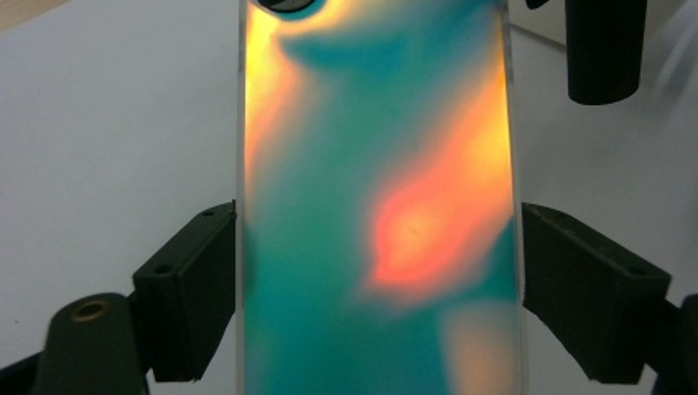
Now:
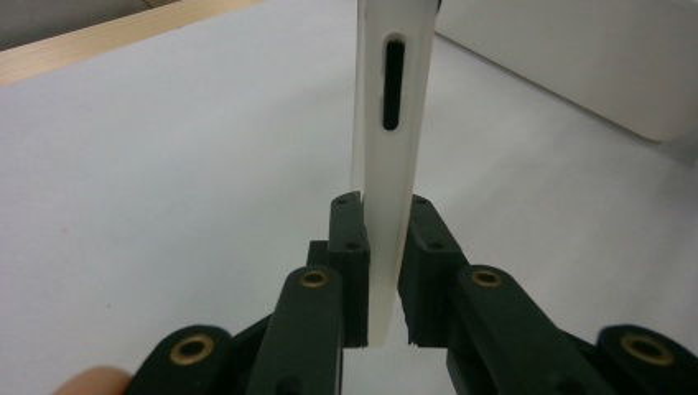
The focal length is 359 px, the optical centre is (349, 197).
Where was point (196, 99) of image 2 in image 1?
[105, 78]
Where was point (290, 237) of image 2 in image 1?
hidden
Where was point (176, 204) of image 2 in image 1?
[88, 199]
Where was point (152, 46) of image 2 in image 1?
[51, 22]
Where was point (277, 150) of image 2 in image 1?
[198, 124]
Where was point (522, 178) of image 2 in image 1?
hidden
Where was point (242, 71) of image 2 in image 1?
[157, 39]
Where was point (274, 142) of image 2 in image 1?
[194, 115]
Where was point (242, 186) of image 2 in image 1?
[160, 170]
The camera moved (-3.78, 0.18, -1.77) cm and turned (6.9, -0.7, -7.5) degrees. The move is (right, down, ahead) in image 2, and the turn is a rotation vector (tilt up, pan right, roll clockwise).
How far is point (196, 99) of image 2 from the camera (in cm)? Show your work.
Same point in image 1: (105, 78)
Lens distortion: small
Corrected for the turn = (105, 78) rotated by (-6.9, 0.7, 7.5) degrees = (134, 96)
Shift in x = 134 - 196 = -62 px
Pixels from centre = 134 - 349 = -215 px
Depth = (focal length × move right - pixels from centre × move ahead) / shift = (359 × (-3.78) - (-215) × (-1.77)) / (-62) = (-1357.02 - 380.55) / (-62) = -1737.57 / (-62) = 28.0 cm
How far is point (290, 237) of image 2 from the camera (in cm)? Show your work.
Same point in image 1: hidden, so can't triangulate
Estimated depth ≈ 20.6 cm
